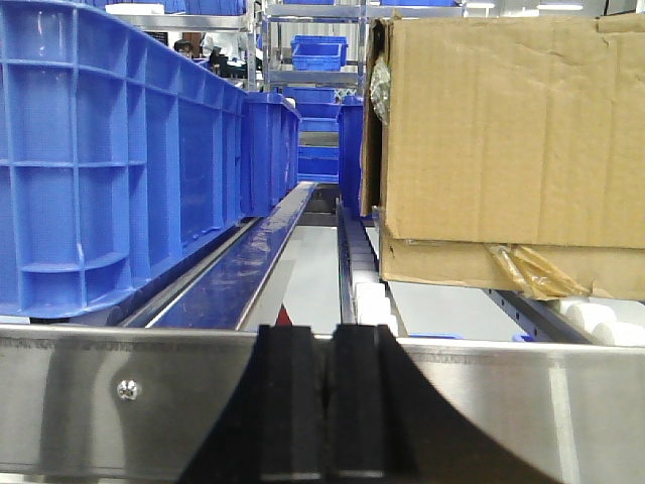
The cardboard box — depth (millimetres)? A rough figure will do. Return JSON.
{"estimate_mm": 349}
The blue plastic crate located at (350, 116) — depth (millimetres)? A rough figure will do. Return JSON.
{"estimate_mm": 687}
